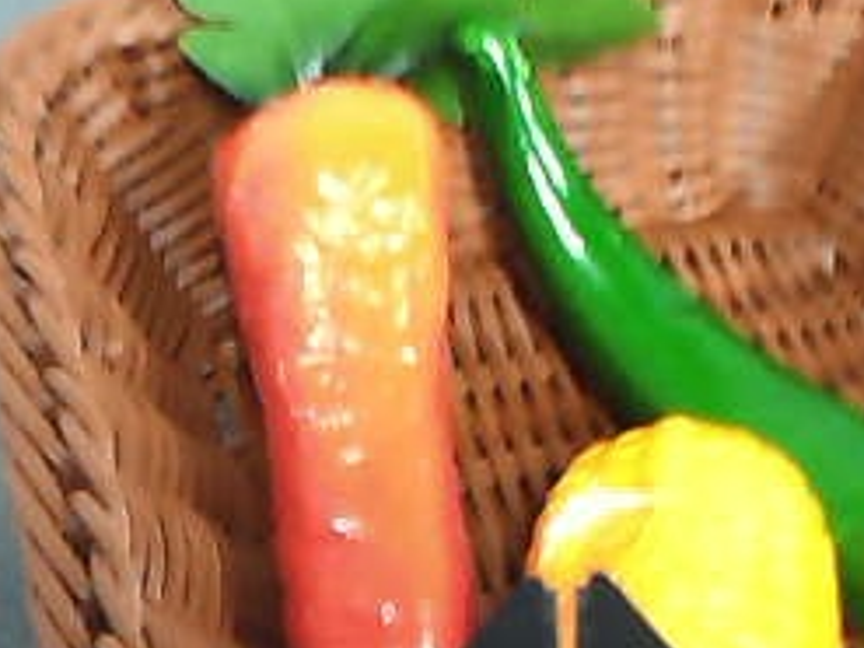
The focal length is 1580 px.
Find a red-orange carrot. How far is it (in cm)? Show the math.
Position in the image: (327, 180)
Edge pixels: (268, 443), (453, 430)
Size in pixels = sqrt((453 - 268)^2 + (443 - 430)^2) = 185 px
True size: about 2.8 cm
Distance from the camera = focal length * true size / size in pixels = 1580 * 2.8 / 185 = 23.9 cm
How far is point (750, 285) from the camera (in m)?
0.32
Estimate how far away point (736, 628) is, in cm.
21.6
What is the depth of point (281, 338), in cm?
23.8
